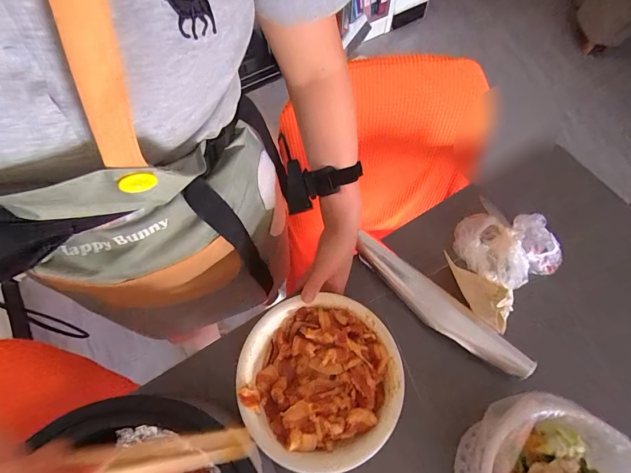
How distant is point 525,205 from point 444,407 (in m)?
0.64

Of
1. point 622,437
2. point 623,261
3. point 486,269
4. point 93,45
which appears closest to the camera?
point 93,45

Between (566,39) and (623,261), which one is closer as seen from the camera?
(623,261)

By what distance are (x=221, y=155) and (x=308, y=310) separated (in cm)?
22.8

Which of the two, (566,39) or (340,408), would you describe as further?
(566,39)

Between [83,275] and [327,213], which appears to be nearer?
[83,275]

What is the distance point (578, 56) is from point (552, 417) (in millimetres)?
2089

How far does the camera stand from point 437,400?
0.55 metres

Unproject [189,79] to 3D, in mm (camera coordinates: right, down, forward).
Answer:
(-85, -106, 227)

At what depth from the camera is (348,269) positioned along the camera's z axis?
478mm

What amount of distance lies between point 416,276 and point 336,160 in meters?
0.21

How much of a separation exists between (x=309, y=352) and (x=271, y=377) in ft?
0.20

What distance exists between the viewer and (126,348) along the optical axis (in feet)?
3.94

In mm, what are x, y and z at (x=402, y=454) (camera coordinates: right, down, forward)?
(153, 386, 597)

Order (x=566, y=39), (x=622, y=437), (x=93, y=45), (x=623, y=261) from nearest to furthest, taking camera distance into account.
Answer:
(x=93, y=45)
(x=622, y=437)
(x=623, y=261)
(x=566, y=39)

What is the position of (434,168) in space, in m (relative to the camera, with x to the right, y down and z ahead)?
(0.240, -0.136, 0.679)

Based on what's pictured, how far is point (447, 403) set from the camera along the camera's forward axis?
54.3 centimetres

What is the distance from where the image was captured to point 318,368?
43.3cm

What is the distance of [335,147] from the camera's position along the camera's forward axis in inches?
16.67

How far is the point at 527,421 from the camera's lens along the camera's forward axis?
35.0cm

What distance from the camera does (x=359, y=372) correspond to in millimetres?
428

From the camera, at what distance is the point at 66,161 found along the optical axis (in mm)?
223

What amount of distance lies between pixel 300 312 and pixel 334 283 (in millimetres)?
61
